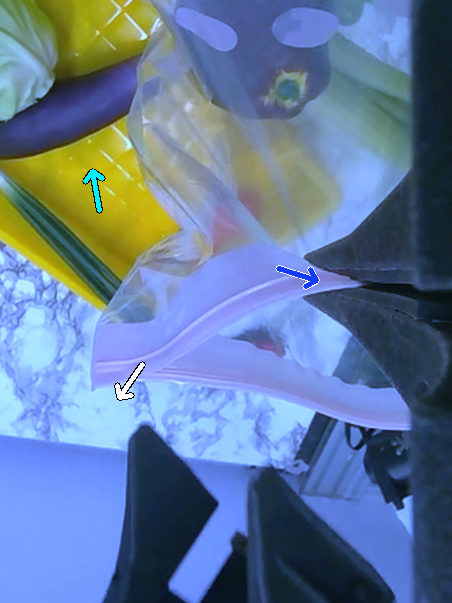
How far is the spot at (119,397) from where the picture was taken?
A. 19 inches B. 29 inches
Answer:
B. 29 inches
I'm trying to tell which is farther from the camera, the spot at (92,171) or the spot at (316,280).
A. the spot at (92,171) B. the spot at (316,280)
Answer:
A. the spot at (92,171)
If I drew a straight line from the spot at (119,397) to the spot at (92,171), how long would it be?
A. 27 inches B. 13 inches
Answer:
B. 13 inches
